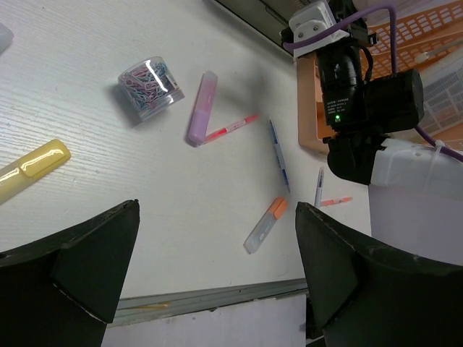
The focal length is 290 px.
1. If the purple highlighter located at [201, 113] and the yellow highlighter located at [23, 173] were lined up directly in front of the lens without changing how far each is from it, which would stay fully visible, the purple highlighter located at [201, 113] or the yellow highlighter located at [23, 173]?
the yellow highlighter
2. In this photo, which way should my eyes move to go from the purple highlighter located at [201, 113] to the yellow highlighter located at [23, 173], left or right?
left
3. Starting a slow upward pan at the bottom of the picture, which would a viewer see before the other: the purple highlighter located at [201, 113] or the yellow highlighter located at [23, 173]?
the yellow highlighter
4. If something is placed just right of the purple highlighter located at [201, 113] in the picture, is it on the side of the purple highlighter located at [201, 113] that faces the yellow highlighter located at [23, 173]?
no
